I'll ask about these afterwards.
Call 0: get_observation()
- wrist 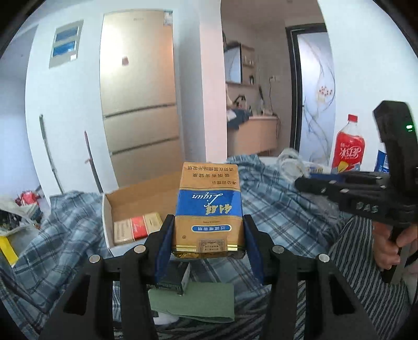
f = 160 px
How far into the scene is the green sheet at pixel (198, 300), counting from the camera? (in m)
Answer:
0.13
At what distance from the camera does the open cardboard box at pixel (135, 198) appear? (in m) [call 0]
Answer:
0.36
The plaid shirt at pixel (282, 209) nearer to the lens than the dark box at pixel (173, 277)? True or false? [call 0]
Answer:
false
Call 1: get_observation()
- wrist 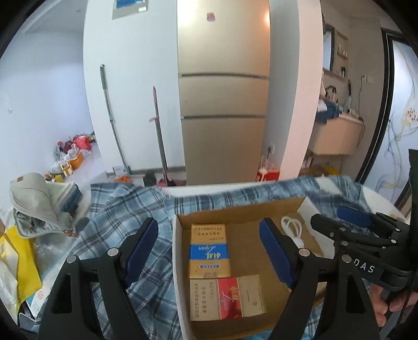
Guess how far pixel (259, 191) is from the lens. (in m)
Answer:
0.34
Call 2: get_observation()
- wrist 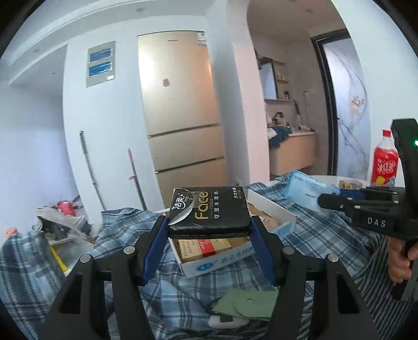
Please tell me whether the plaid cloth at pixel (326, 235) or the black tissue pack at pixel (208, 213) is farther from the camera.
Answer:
plaid cloth
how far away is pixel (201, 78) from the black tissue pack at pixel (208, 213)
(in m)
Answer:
1.15
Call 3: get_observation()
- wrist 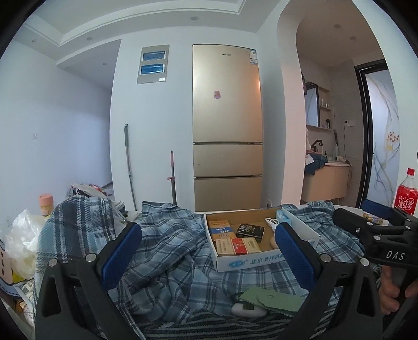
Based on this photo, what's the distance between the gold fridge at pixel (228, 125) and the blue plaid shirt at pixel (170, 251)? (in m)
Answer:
1.00
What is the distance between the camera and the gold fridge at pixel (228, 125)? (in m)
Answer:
1.11
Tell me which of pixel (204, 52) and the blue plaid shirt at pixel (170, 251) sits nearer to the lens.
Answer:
blue plaid shirt at pixel (170, 251)
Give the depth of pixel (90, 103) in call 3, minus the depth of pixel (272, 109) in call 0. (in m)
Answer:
0.45
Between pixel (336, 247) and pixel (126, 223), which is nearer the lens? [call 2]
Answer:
pixel (336, 247)
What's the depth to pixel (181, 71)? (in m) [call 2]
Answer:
0.95
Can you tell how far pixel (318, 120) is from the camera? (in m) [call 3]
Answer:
1.67
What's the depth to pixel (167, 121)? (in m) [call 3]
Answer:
1.55
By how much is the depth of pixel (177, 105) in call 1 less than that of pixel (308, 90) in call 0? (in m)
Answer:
0.20
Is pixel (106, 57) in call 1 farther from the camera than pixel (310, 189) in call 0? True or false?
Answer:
true
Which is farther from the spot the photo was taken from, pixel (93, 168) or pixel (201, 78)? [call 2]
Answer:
pixel (93, 168)
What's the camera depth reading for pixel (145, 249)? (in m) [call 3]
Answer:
0.28
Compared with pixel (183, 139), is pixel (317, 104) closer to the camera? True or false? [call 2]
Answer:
false
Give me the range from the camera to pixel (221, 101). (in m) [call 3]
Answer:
1.07
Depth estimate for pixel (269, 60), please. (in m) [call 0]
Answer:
1.70
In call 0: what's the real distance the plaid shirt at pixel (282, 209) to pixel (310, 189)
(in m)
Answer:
0.17
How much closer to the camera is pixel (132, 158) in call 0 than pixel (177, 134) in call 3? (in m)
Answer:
0.58
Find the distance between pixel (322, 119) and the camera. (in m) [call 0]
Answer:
1.48
